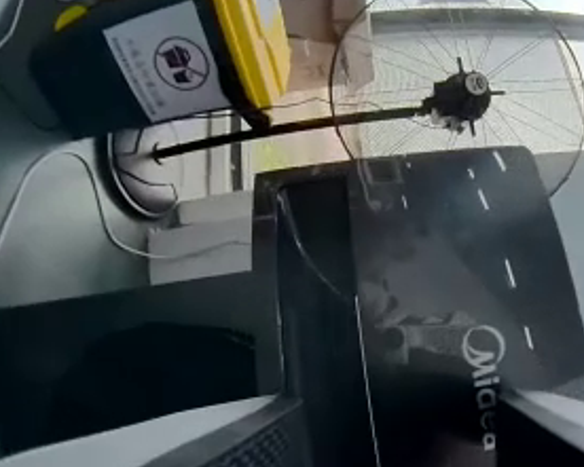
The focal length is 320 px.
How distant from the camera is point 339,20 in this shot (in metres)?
1.052

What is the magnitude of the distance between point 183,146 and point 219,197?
23.8 centimetres

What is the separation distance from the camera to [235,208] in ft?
4.074

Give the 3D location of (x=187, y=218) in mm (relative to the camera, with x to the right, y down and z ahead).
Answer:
(-408, -57, 1303)

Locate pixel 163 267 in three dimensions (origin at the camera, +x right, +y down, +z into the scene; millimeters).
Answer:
(-450, 115, 1164)

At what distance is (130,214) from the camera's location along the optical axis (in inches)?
42.40

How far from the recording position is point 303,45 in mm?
1128

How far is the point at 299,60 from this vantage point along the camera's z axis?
1.172 metres

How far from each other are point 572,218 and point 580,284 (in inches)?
10.37

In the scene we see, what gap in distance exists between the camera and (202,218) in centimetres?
128.1

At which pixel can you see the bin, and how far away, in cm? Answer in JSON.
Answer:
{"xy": [161, 51], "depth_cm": 64.9}

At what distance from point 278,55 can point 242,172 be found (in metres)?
0.902

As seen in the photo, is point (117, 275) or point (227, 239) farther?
point (227, 239)

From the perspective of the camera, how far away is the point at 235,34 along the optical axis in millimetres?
606

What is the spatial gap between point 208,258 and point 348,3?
1.053 m

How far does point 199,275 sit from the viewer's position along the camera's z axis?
3.735 feet
